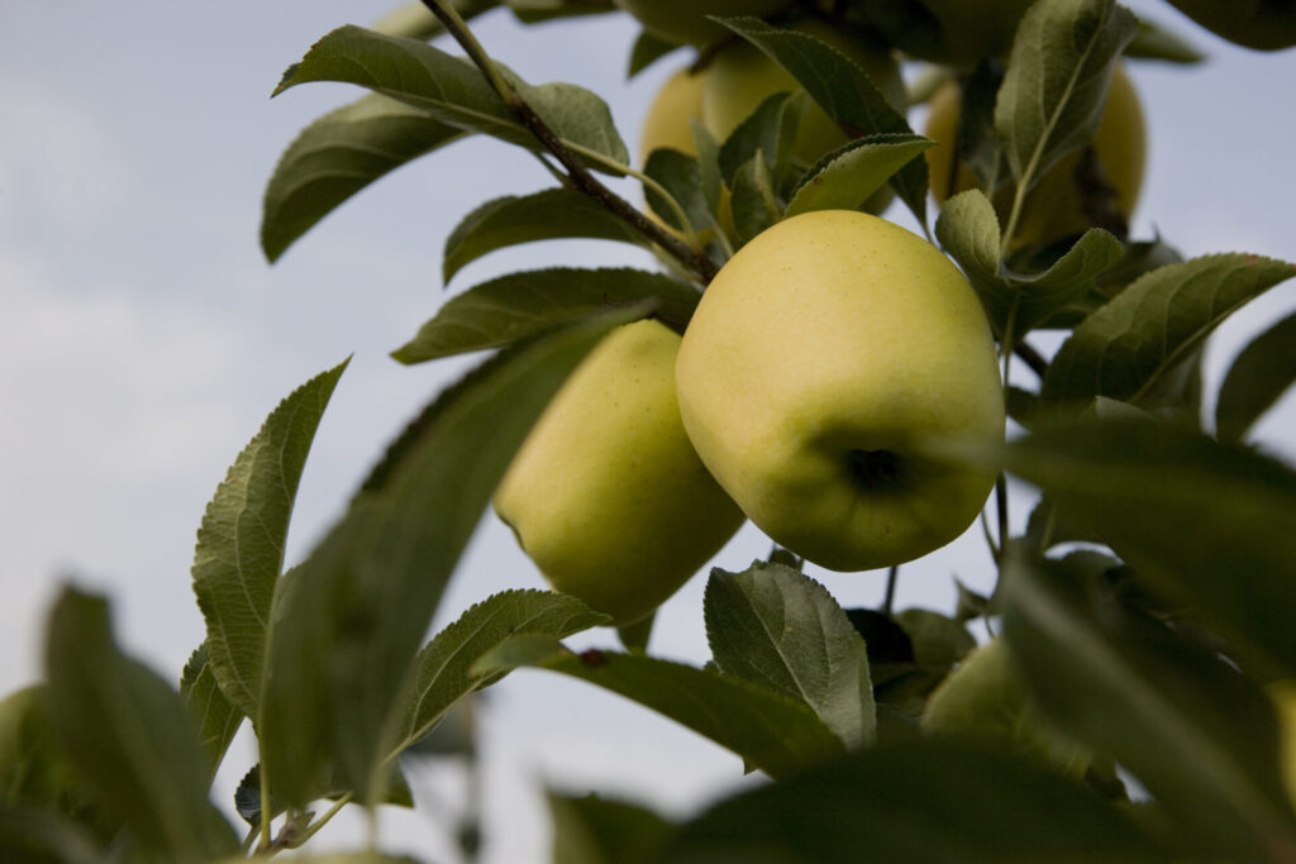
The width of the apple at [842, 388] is 73 mm.
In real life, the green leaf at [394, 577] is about 87 mm long.
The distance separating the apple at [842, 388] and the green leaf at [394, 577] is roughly 150 mm.
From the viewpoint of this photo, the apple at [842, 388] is 392 mm away.
